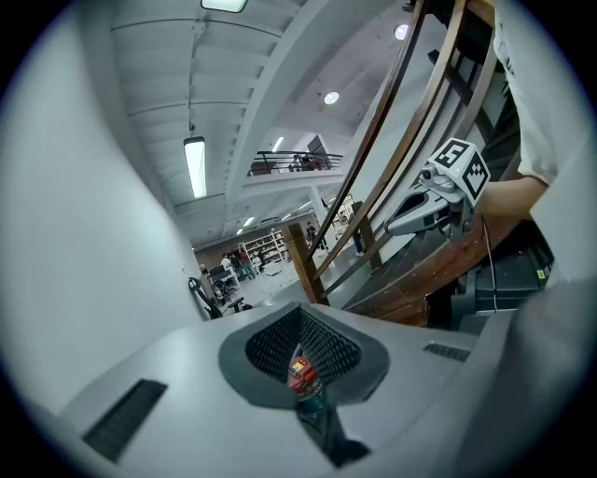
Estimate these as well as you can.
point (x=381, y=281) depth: 118 cm
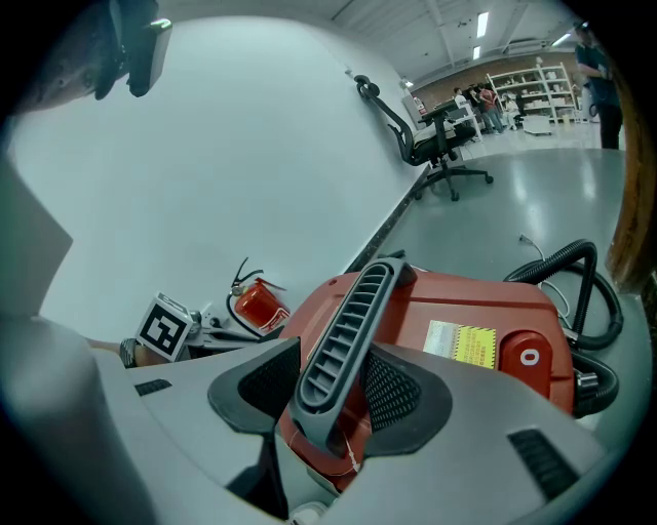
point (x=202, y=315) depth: 45 cm
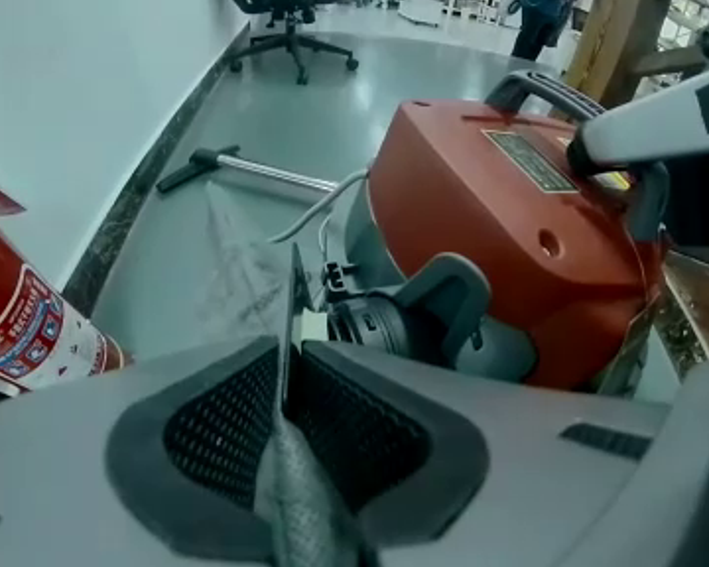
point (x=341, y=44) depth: 160 cm
